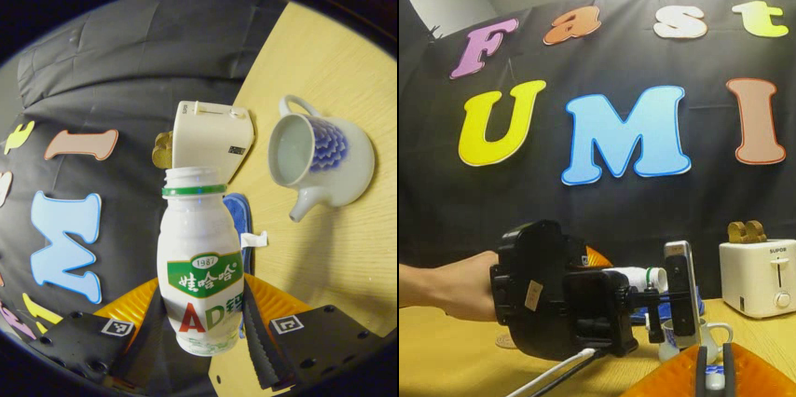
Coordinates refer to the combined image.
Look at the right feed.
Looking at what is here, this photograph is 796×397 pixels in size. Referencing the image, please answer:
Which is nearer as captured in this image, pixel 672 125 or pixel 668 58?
pixel 672 125

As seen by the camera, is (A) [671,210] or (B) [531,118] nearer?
(A) [671,210]

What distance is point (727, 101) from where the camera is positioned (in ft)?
2.54

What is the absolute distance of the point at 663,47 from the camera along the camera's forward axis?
2.933 feet

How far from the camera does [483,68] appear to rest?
1079 mm

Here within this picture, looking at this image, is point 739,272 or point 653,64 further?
point 653,64

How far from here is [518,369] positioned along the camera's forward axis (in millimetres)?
352

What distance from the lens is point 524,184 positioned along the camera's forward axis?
86.7cm

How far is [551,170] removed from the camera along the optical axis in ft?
2.80

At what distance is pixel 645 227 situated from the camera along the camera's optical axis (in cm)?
76.9

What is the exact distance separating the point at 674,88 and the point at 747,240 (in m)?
0.56

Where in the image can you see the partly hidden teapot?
(712, 348)

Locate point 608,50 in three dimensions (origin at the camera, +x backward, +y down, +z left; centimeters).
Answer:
(-94.4, -59.4, 1.0)

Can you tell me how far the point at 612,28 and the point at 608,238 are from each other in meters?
0.88

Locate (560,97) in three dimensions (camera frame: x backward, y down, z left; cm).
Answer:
(-91.4, -36.3, 14.1)

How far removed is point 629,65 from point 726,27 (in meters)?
0.41

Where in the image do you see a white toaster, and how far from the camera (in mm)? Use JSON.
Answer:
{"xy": [762, 277], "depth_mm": 448}

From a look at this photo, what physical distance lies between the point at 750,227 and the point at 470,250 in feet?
2.66

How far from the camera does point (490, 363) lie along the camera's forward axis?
36.8cm
